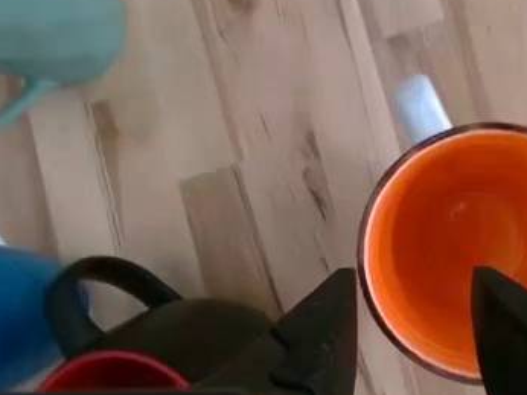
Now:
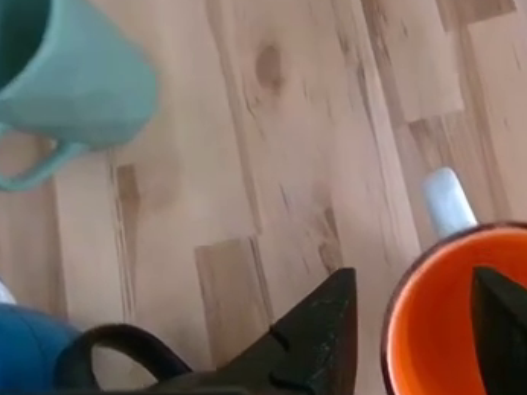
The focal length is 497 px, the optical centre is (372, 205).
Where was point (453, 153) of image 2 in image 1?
[434, 65]
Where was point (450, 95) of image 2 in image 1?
[429, 4]
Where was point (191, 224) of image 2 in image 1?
[172, 157]
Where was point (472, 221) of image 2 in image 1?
[448, 126]
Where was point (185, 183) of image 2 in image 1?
[162, 116]
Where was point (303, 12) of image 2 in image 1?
out of view
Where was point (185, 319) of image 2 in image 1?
[174, 250]
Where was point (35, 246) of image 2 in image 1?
[19, 189]
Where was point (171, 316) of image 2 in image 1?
[161, 249]
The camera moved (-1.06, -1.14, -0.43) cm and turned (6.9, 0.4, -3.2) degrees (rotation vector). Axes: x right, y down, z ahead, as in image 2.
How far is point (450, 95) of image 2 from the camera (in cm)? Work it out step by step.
Same point in image 1: (429, 4)
Lens distortion: small
Corrected for the turn = (429, 4) rotated by (-6.9, -0.4, 3.2) degrees = (432, 74)
Parallax in y = 74 - 95 = -21 px
Pixels from centre = 74 - 205 = -131 px
Depth = (focal length * move down - pixels from centre * move ahead) / parallax = (497 * (-1.14) - (-131) * (-0.43)) / (-21) = (-566.58 - 56.33) / (-21) = -622.91 / (-21) = 29.7 cm
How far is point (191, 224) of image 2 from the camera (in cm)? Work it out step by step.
Same point in image 1: (172, 157)
Lens distortion: small
Corrected for the turn = (172, 157) rotated by (-6.9, -0.4, 3.2) degrees = (170, 206)
Parallax in x = 170 - 191 = -21 px
Pixels from centre = 170 - 372 = -202 px
Depth = (focal length * move right - pixels from centre * move ahead) / parallax = (497 * (-1.06) - (-202) * (-0.43)) / (-21) = (-526.82 - 86.86) / (-21) = -613.68 / (-21) = 29.2 cm
